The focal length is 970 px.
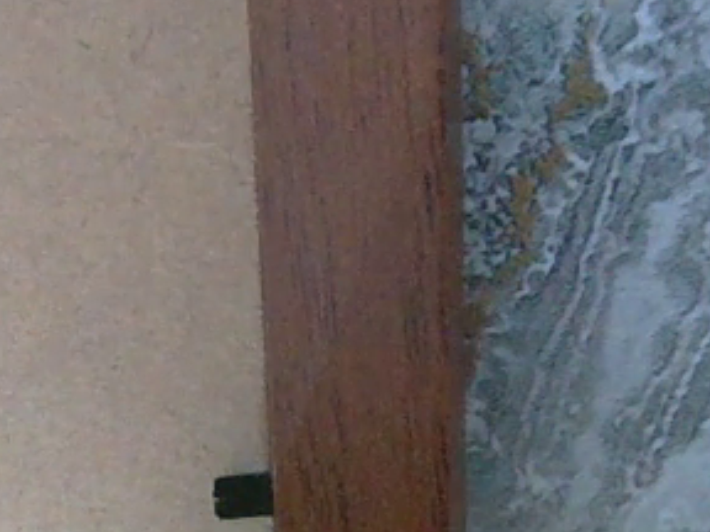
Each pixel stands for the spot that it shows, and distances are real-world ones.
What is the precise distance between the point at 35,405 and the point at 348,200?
0.04 m

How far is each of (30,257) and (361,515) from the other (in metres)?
0.04

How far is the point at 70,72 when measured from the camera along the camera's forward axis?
9.4cm

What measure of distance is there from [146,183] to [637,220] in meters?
0.05

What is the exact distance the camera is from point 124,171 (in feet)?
0.31

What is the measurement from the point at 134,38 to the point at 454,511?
0.173 ft

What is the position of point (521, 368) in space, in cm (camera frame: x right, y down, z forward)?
(1.6, 1.0, 9.0)

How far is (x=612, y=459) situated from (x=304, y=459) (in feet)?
0.10

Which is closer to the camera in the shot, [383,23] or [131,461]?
[383,23]

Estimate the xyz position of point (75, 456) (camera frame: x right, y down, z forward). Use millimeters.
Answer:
(-29, 20, 100)

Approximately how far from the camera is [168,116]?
0.306 ft

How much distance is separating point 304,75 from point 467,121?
0.054 feet

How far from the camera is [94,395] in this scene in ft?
0.32

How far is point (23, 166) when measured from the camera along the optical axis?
96mm

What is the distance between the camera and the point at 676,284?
87 mm

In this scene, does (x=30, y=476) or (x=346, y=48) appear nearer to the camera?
(x=346, y=48)

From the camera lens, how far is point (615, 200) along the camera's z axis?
0.09 m

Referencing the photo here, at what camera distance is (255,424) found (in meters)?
0.10

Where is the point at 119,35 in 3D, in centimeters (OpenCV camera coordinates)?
(-2.2, -2.2, 9.3)

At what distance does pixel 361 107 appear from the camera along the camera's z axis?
0.259ft
